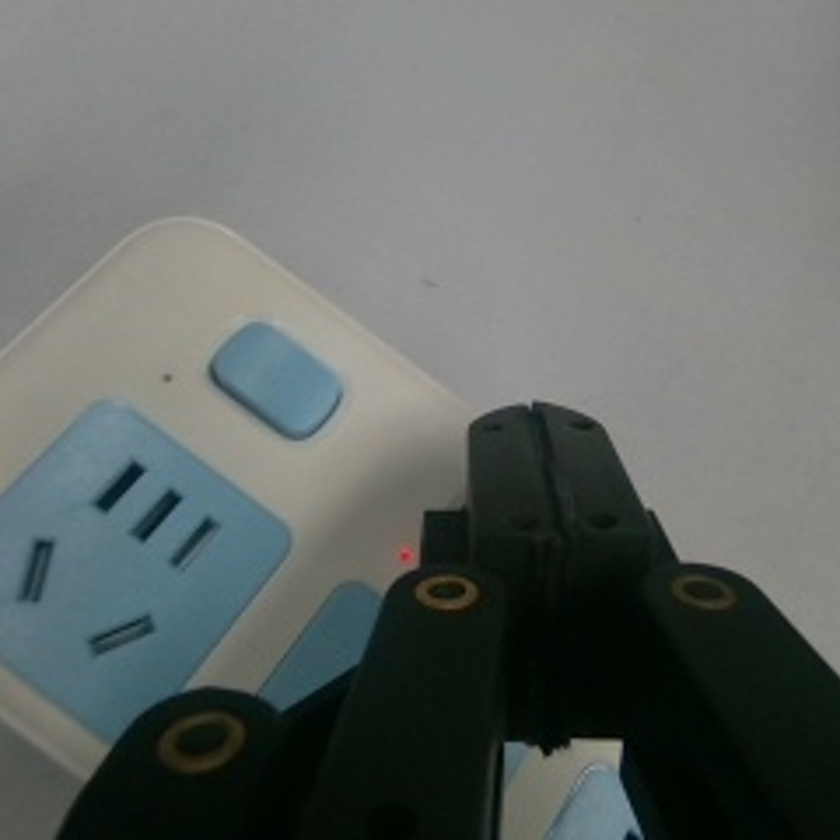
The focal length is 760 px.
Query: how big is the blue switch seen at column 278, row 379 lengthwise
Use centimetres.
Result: 1.9 cm
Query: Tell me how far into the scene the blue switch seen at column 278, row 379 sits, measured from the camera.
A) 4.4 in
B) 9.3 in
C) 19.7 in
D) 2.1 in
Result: A
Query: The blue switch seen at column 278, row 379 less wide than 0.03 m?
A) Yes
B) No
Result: A
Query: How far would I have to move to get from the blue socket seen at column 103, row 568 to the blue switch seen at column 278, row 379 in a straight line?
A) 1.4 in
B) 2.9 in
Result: A
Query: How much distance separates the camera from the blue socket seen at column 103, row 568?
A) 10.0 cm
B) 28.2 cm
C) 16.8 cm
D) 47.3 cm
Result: A
